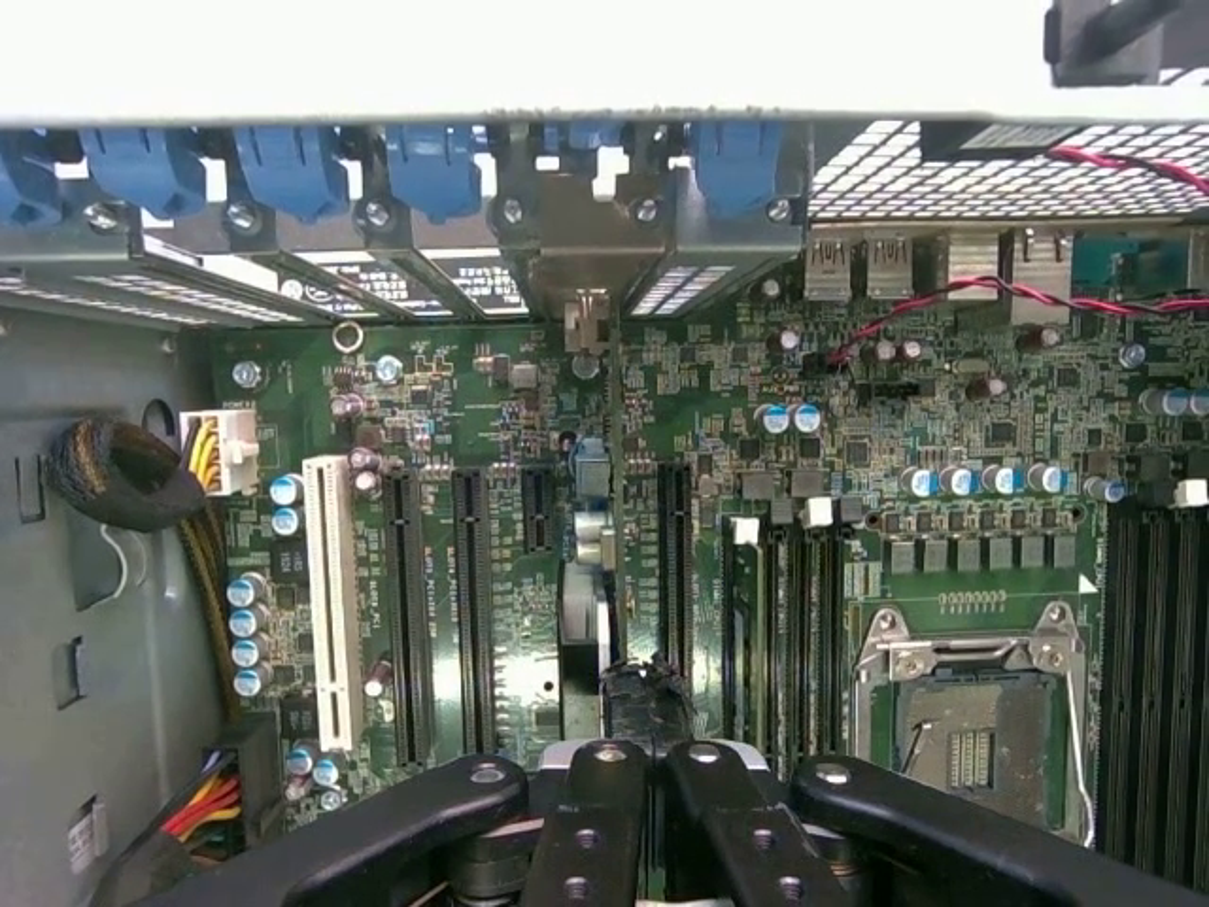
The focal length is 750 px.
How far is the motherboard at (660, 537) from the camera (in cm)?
23.3
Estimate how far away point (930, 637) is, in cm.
23.4
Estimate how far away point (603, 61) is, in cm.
7.2
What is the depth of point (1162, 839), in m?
0.243
